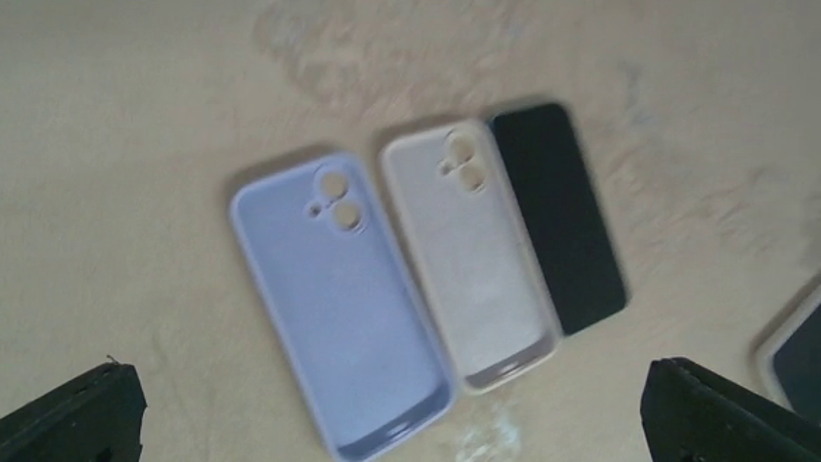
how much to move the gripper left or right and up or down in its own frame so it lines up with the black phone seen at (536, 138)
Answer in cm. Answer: 9.6 cm right / 4.8 cm down.
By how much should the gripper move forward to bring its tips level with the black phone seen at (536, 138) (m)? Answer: 0.269 m.
